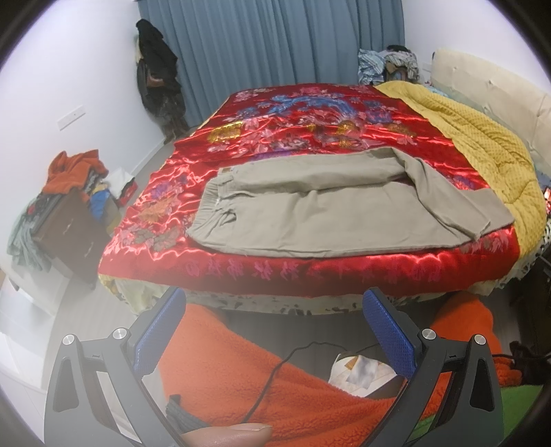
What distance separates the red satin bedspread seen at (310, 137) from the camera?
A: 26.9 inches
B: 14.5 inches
A

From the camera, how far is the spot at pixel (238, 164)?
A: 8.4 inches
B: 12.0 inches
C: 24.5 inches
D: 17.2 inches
C

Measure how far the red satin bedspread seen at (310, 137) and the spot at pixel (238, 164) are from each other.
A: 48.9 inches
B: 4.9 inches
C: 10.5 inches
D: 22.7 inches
C

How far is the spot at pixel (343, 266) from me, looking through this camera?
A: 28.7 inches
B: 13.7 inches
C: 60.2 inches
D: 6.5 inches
B

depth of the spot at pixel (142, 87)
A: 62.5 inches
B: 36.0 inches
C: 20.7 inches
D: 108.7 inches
A

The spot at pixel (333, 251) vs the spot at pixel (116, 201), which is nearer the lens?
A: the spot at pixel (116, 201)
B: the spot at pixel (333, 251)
B

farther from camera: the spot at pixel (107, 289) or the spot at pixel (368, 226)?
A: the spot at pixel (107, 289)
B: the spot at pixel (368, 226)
A

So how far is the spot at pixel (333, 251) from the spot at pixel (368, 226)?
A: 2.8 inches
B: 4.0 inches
B

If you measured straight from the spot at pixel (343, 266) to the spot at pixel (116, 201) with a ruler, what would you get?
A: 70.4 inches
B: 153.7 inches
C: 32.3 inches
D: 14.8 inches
A

